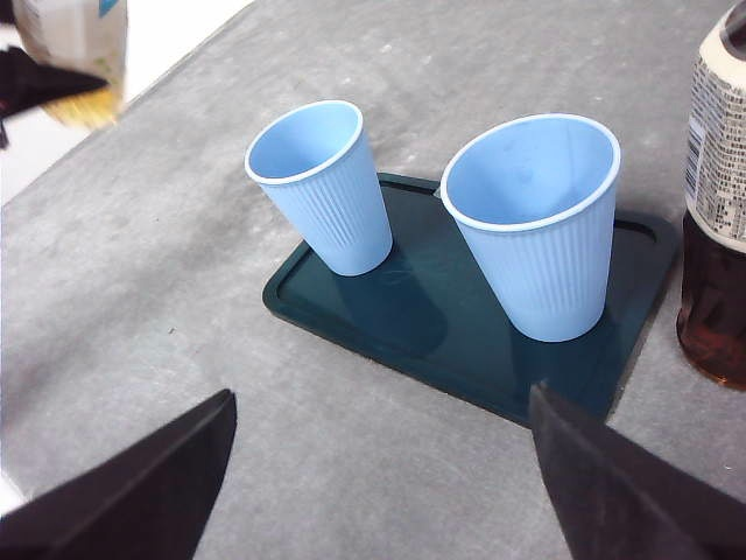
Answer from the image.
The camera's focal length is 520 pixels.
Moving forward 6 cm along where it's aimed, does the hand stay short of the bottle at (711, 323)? Yes
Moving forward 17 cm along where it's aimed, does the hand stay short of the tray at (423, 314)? Yes
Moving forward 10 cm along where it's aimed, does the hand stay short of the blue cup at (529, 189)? Yes
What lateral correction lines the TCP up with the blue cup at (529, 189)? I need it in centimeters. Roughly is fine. right 8
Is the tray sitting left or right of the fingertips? right
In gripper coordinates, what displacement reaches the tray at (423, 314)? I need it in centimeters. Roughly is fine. right 3; down 8; forward 22
